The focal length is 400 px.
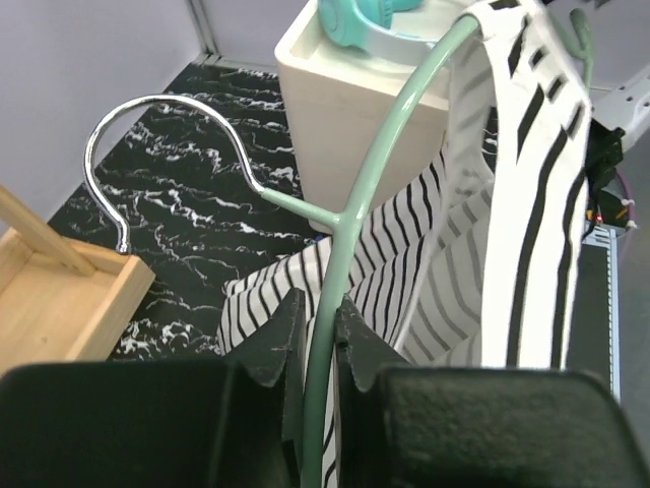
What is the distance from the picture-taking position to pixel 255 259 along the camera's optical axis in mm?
592

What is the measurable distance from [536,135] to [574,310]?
41.1 cm

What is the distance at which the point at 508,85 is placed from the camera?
0.176 meters

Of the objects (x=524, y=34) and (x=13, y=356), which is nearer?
(x=524, y=34)

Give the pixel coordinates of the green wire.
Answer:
(406, 112)

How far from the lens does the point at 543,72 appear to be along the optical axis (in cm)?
19.0

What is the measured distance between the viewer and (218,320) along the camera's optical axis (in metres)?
0.541

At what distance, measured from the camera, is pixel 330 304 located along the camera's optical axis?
0.125 m

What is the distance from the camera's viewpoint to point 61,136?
666 mm

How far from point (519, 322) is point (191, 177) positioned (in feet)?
2.123

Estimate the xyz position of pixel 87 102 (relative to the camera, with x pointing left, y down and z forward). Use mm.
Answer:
(426, -260, 699)

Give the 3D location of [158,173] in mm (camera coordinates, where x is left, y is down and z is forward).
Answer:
(303, -135, 713)

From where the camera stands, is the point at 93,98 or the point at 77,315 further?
the point at 93,98

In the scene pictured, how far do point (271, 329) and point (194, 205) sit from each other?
60.4 cm

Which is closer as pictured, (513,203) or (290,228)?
(513,203)

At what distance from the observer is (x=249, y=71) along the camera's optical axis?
2.834 feet

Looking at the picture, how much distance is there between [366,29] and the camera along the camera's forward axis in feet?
1.262

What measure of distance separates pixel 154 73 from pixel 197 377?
94.6cm
